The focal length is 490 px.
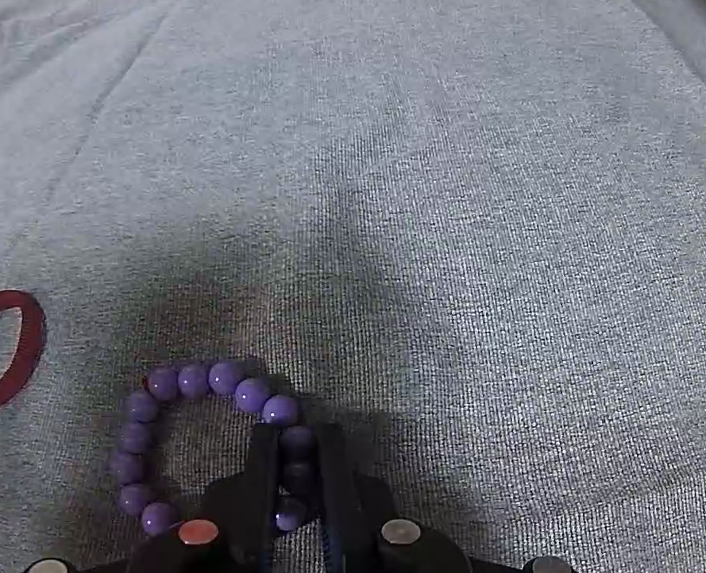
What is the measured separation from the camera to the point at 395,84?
20.6cm

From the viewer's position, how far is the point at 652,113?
7.23 inches

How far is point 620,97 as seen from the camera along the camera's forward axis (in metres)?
0.191

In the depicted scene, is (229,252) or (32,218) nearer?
(229,252)

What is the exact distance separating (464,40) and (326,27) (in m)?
0.078

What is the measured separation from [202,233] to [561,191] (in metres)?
0.130

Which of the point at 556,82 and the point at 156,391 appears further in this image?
the point at 556,82

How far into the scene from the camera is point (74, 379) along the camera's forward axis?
13.9cm

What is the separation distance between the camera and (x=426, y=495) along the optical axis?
11.5 centimetres

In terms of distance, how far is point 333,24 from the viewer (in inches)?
9.85

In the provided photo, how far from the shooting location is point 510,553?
10.5cm

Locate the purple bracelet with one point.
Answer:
(197,442)

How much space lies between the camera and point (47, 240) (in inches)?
7.03

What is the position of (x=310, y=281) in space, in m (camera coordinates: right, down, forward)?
(-0.013, -0.002, 0.150)

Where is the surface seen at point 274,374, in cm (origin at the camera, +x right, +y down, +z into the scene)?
(-2.2, 2.5, 13.4)

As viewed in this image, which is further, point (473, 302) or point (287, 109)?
point (287, 109)

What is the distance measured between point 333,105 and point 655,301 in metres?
0.148

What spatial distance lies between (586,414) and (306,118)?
15.5 centimetres
